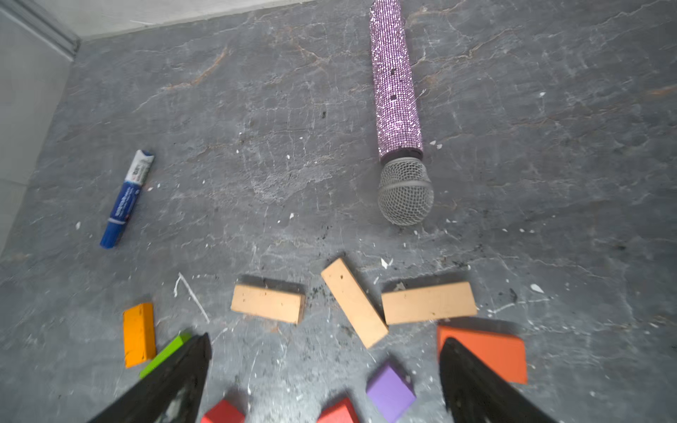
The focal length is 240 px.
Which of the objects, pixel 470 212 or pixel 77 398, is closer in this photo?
pixel 470 212

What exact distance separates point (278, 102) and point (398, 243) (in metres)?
0.224

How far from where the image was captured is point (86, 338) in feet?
0.982

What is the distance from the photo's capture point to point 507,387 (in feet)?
0.219

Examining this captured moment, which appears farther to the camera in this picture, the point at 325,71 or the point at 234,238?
the point at 325,71

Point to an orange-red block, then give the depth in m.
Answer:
[487,353], 0.187 m

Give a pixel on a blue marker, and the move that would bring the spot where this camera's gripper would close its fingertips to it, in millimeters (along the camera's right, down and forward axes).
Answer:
(126, 200), offset (-263, -65, 221)

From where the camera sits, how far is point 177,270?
0.948 ft

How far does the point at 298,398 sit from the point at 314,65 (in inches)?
14.04

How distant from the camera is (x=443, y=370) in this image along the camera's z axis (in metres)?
0.092

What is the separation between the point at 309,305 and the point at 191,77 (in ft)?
1.169

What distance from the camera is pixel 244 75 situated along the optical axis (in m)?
0.334

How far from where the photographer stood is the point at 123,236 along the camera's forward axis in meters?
0.321

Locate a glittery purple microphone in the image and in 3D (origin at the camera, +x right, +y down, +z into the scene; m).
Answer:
(397, 92), at (0.070, -0.107, 0.227)

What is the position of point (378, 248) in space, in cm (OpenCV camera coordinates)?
(5.4, 3.5, 23.9)

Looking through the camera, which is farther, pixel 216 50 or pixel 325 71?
pixel 216 50

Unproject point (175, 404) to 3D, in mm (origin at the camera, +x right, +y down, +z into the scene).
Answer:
(-45, 55, 72)

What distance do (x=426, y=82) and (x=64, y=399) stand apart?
0.556m

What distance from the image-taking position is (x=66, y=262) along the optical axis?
0.337 m

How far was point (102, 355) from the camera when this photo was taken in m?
0.288
